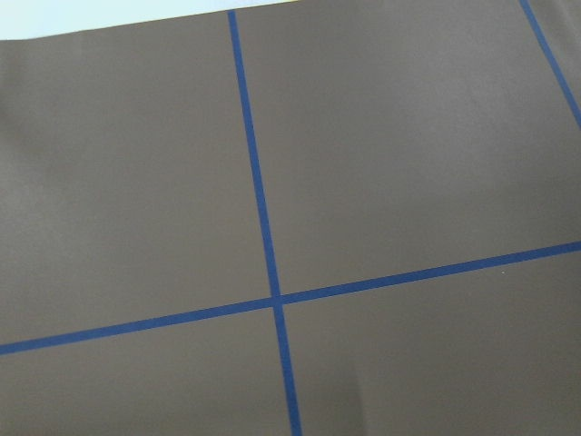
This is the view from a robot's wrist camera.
distance camera to the spot at (95,103): 0.522 meters
distance camera to the spot at (380,54): 0.548 meters
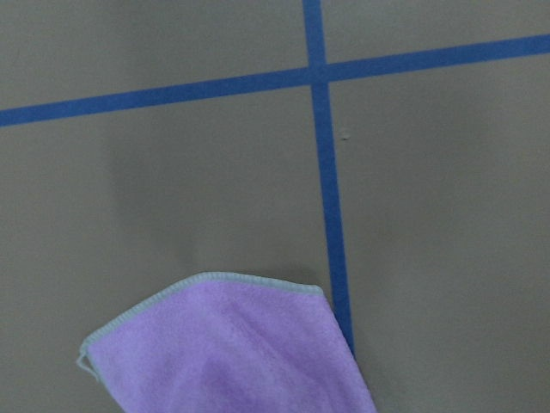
distance camera to the spot at (513,83): 0.214 meters
distance camera to the spot at (477,305): 0.228 meters
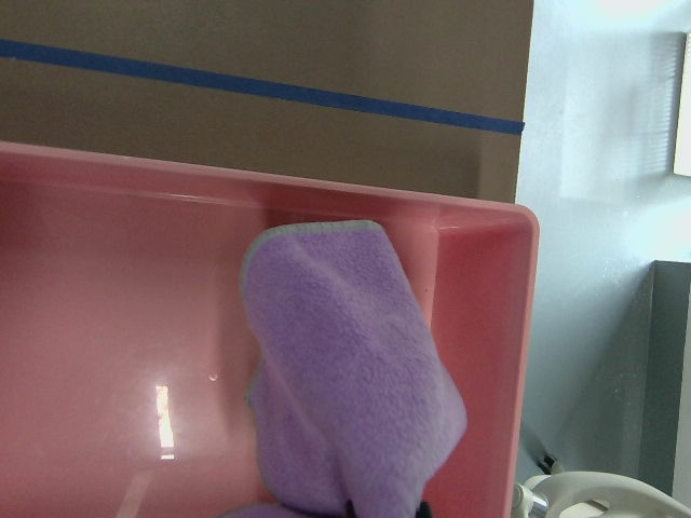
distance camera to the spot at (177,82): 0.316 meters
distance camera to the spot at (329,486): 0.205 meters
